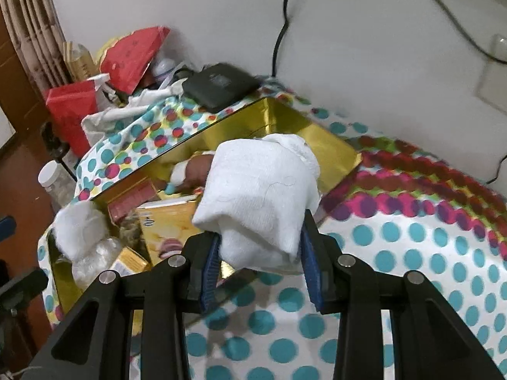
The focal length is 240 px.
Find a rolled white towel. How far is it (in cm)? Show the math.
Position in the image: (262, 187)
Edge pixels: (205, 182), (304, 215)
Size in the image = √((304 - 205)² + (215 - 182)²) = 104 px
Real size ≈ 4.6 cm
Distance from the camera = focal length × real size / size in the image = 240 × 4.6 / 104 = 10.6 cm
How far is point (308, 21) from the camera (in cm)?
28.7
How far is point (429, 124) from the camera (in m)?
0.262
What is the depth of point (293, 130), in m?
0.290
